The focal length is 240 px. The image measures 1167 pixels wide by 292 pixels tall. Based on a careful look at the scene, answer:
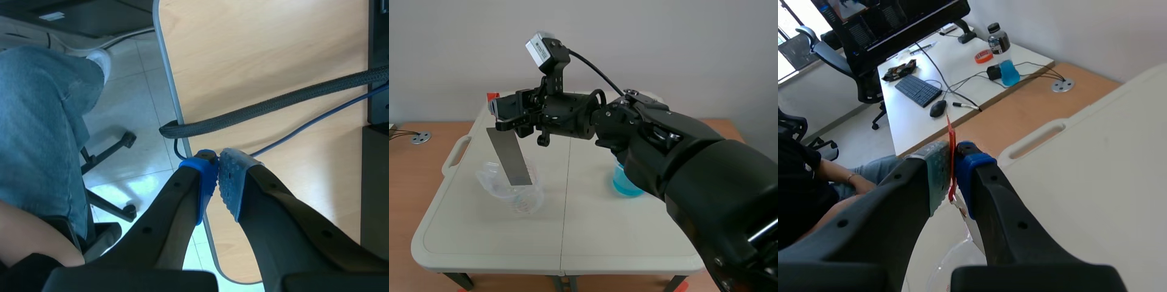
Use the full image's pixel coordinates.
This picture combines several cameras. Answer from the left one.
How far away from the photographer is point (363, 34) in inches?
10.96

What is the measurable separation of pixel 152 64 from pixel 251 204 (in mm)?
966

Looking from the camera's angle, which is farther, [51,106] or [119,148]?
[119,148]

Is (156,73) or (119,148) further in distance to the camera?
(119,148)

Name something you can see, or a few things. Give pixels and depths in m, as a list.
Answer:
- floor [140,103]: 1.021 m
- wooden desk [261,55]: 0.287 m

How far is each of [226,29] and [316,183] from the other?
246 millimetres

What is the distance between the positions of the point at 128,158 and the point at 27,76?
2.125 ft

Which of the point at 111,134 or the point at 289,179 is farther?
the point at 111,134

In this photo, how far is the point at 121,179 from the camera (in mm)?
1154

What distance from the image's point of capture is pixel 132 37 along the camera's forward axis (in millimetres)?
933

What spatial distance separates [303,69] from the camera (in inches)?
11.49

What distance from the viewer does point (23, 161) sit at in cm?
47.5

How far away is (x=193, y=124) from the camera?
0.30m

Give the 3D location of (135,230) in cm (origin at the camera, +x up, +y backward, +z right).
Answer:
(-2.2, -6.6, -1.7)

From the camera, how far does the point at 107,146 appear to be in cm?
109.5

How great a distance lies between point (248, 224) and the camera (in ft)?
0.33

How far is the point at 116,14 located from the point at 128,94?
0.39m

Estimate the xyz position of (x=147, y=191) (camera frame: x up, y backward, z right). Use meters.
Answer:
(-0.198, -1.171, -0.238)
